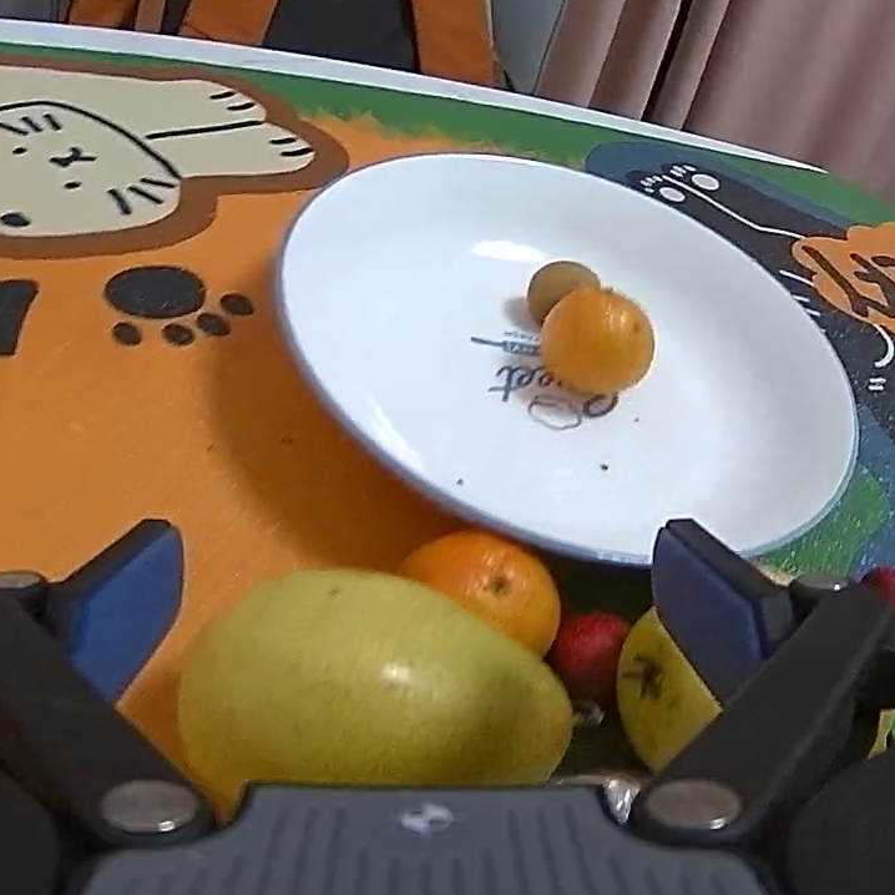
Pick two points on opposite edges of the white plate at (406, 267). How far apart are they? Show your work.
True span ≈ 19.9 cm
Edge pixels: (292, 225), (836, 497)
Span in pixels = sqrt((836 - 292)^2 + (497 - 225)^2) = 608 px
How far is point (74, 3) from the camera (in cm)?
72.1
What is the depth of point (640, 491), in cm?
29.7
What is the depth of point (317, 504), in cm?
27.1
